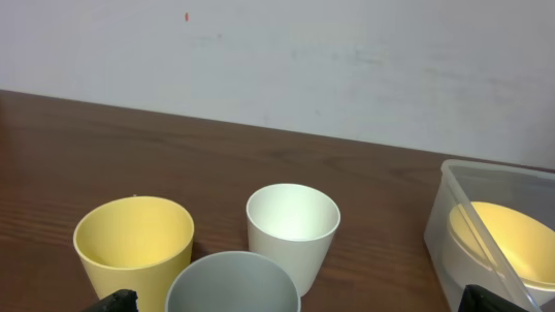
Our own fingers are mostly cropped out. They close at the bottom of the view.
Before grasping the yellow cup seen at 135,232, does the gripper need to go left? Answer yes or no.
Yes

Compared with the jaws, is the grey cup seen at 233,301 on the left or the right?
Left

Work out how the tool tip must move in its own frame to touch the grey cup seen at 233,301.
42 mm to the left, then 108 mm down, then 109 mm forward

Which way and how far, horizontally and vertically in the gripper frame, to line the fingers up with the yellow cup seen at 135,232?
127 mm to the left, then 79 mm down

